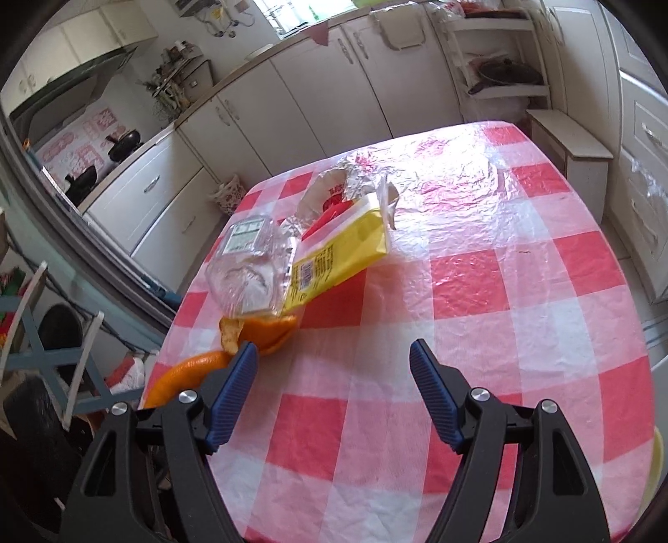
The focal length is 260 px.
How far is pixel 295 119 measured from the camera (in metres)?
1.094

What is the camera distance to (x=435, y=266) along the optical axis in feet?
0.629

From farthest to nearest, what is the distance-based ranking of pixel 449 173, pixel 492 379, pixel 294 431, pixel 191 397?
pixel 449 173, pixel 294 431, pixel 492 379, pixel 191 397

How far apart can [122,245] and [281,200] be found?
104.2 centimetres

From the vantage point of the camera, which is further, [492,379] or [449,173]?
[449,173]

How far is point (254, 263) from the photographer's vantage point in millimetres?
186

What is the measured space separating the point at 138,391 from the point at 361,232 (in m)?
0.530

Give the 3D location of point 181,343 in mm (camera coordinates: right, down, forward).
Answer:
(-190, 79, 273)

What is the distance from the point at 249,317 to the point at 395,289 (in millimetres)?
113

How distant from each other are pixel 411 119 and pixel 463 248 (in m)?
1.107

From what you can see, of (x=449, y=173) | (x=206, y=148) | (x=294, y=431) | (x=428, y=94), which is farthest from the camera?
(x=206, y=148)

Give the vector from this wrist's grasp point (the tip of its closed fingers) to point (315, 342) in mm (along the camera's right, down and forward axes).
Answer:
(-16, 12, 69)

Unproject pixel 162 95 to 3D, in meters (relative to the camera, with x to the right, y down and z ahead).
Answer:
(-1.286, -1.385, 1.208)

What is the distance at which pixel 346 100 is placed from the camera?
974 millimetres

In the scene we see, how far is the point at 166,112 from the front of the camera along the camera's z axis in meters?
1.340

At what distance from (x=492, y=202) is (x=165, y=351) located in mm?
417

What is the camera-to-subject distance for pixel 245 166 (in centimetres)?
135.6

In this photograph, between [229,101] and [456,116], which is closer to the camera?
[456,116]

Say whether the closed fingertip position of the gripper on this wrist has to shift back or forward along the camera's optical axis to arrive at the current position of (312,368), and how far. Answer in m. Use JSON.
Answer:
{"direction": "forward", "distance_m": 0.055}

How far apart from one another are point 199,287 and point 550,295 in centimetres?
39.8

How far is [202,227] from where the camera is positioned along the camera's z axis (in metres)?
1.350

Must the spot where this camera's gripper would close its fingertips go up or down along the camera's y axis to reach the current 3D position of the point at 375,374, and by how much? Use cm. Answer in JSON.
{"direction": "down", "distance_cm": 2.6}

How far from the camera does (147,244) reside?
102.1 centimetres

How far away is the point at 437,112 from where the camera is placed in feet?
3.007

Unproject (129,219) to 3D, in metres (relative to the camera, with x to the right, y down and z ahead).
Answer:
(-0.991, -0.298, 0.923)

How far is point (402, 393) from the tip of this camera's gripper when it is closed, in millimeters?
54

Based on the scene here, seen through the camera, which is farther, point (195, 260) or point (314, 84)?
point (195, 260)
